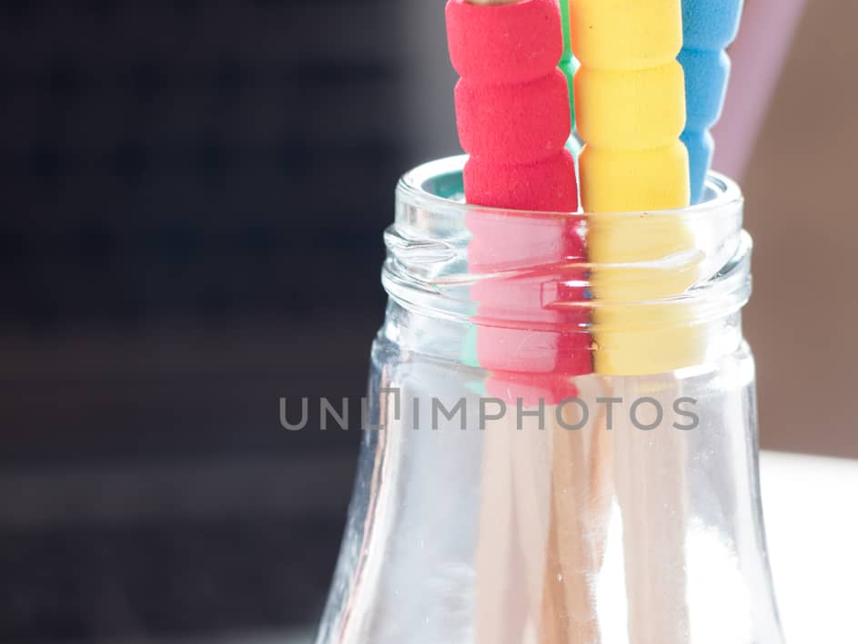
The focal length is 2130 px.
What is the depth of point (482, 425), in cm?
23.0
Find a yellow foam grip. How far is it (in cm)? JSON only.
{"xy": [636, 173], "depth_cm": 21.7}
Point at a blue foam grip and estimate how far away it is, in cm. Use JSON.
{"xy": [705, 54], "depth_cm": 22.7}
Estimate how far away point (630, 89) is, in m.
0.21
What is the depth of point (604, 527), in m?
0.23
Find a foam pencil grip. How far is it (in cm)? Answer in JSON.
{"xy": [519, 182], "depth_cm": 21.7}
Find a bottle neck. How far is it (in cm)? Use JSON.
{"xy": [563, 282], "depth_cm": 21.9}
